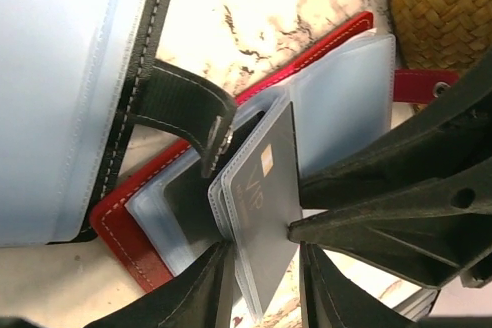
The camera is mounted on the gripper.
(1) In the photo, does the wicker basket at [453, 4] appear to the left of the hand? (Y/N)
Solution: N.
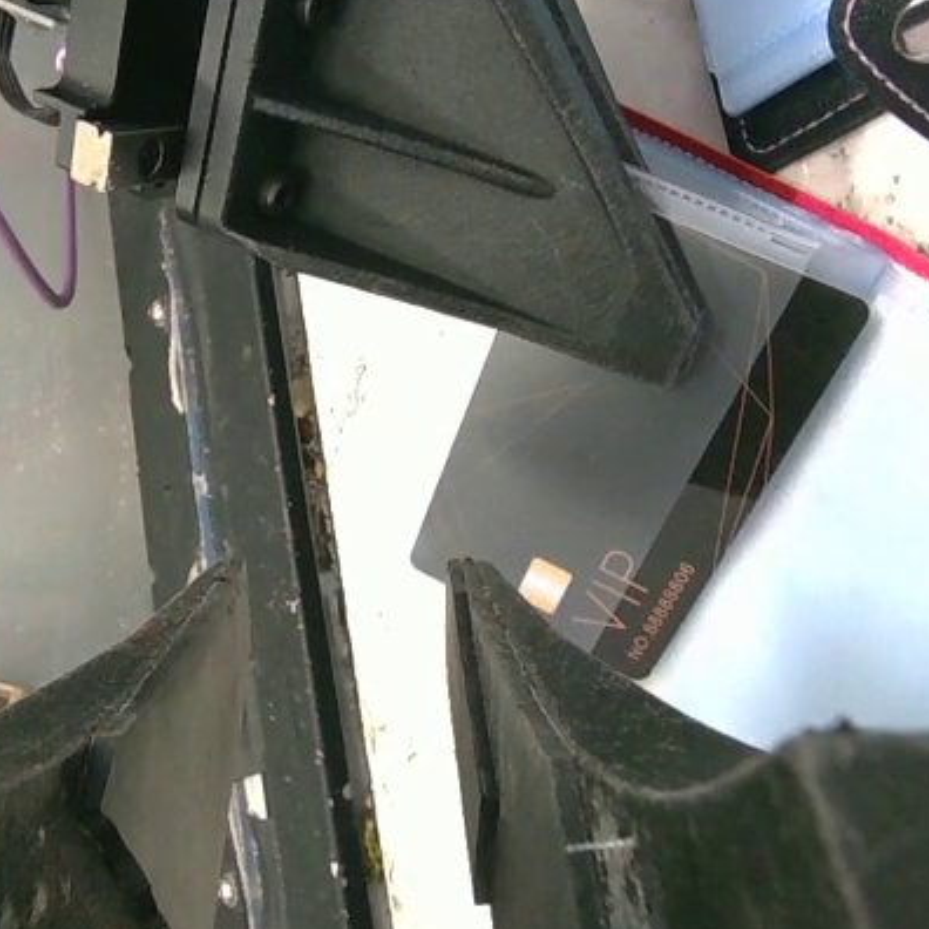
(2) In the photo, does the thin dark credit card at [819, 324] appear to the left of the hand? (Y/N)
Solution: N.
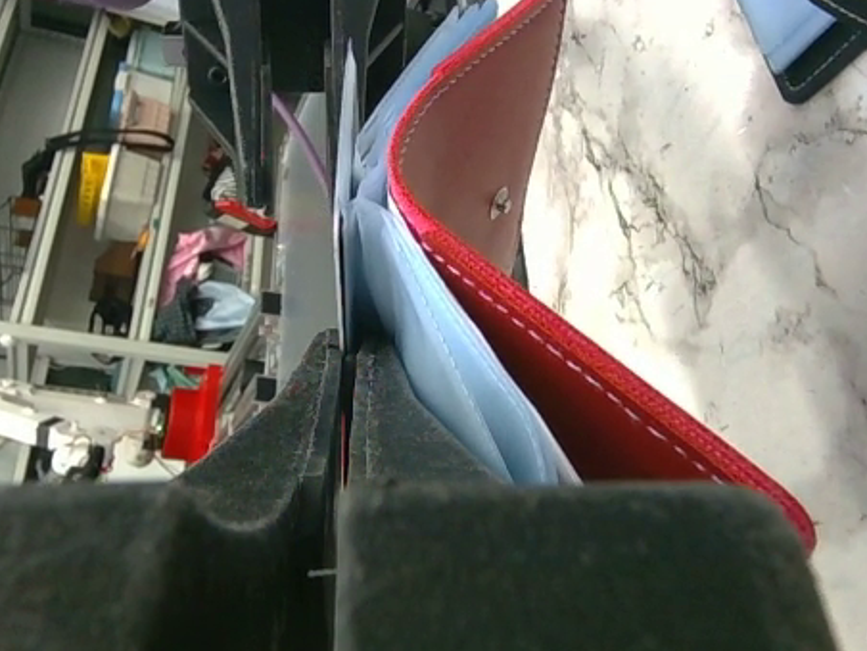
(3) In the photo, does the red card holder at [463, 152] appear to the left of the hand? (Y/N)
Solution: N.
